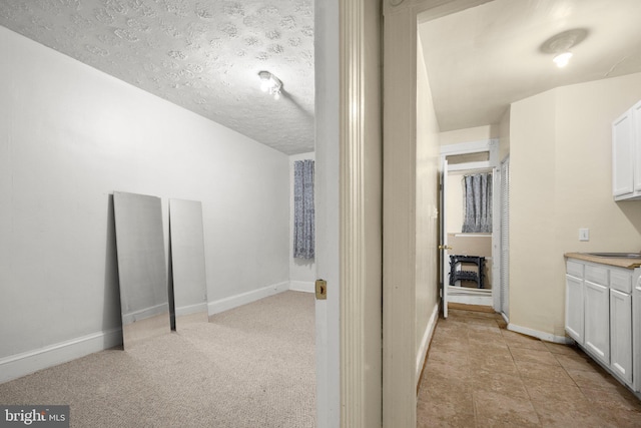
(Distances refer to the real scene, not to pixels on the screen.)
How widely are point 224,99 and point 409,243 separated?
277cm

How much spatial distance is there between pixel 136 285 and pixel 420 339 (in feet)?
9.01

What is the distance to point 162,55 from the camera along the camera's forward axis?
240 centimetres

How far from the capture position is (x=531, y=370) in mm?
2350

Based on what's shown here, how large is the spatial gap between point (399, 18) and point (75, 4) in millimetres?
2076

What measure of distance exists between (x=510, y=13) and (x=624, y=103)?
190 centimetres

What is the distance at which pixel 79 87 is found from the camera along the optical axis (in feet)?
8.38

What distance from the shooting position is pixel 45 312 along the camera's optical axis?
2324 mm

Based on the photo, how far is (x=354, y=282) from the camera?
3.48ft

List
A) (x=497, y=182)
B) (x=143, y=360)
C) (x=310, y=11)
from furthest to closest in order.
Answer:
1. (x=497, y=182)
2. (x=143, y=360)
3. (x=310, y=11)

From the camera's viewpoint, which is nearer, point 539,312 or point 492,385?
point 492,385

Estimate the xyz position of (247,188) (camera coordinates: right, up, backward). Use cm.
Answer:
(-115, 40, -451)

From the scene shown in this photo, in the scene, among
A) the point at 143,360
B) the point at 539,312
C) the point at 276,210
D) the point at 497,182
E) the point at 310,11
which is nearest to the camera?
the point at 310,11

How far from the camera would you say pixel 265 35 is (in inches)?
84.7

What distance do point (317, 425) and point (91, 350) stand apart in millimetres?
2626

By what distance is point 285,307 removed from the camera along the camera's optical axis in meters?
4.18

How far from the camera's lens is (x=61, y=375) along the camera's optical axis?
2207 mm

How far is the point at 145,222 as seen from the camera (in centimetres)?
303

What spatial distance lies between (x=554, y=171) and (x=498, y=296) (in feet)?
5.96

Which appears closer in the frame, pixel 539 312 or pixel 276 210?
pixel 539 312

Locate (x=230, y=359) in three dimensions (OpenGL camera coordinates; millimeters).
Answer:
(-791, -1281, -2518)

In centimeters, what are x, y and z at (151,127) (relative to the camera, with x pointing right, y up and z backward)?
(-186, 95, -314)

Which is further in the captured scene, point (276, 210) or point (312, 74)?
point (276, 210)
